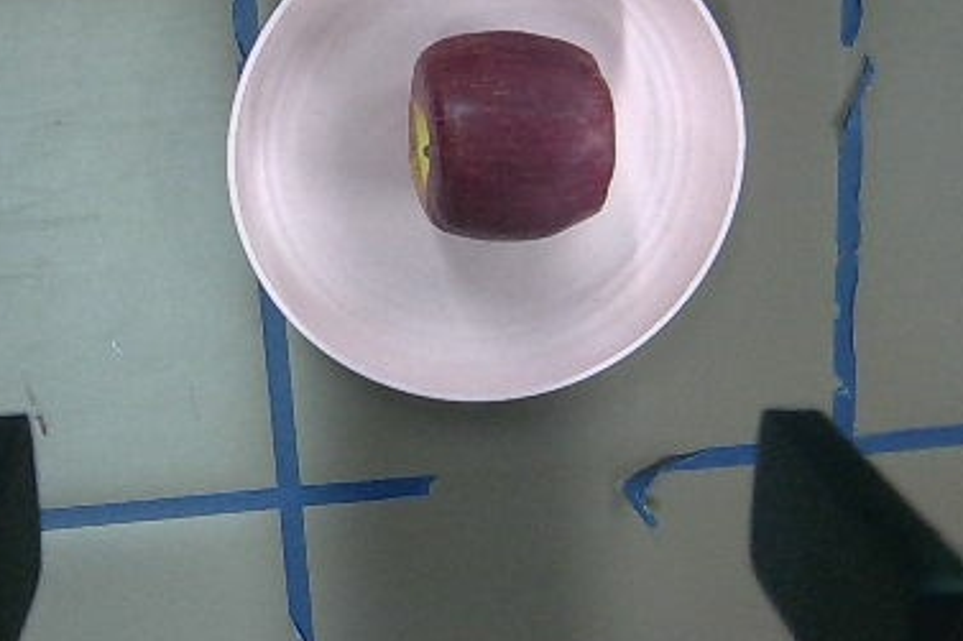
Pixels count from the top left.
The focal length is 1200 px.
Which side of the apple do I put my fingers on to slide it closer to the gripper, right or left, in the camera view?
Right.
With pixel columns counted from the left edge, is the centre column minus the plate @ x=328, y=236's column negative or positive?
Positive.
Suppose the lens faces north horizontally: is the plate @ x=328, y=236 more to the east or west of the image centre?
West.
